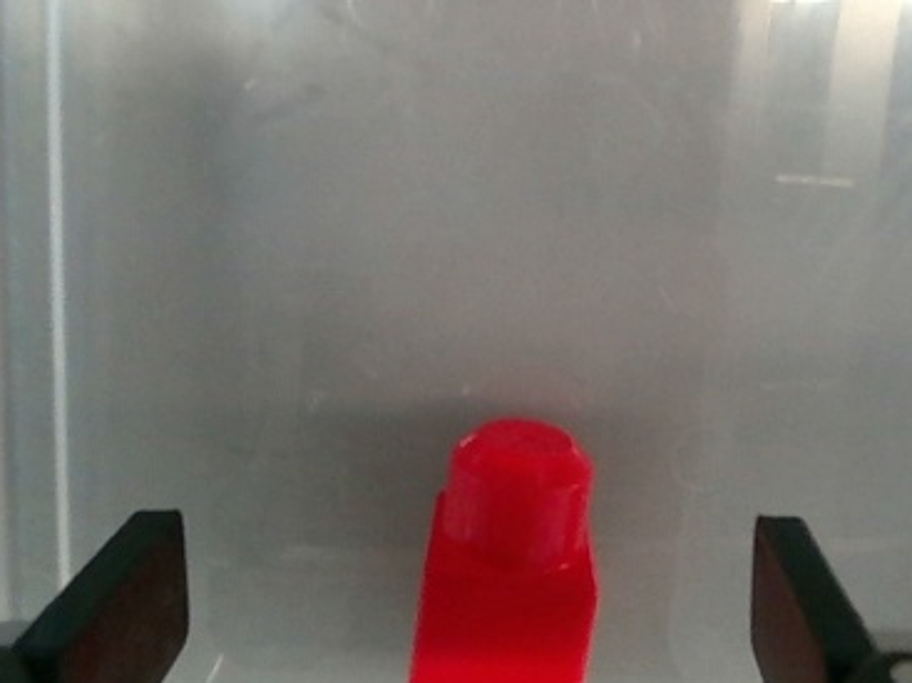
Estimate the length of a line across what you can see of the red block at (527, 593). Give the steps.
Actual span ≈ 3.1 cm
Edges: (420, 580), (598, 603)
Span in pixels = √((598 − 420)² + (603 − 580)²) = 179 px
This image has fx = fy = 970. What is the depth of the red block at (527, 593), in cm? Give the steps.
Distance = focal length × actual span ÷ span in pixels = 970 × 3.1 ÷ 179 = 16.8 cm
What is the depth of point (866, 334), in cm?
19.3
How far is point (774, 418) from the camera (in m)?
0.196
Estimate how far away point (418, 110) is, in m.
0.185
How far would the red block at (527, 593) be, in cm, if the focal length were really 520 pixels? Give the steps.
Distance = focal length × actual span ÷ span in pixels = 520 × 3.1 ÷ 179 = 9.0 cm
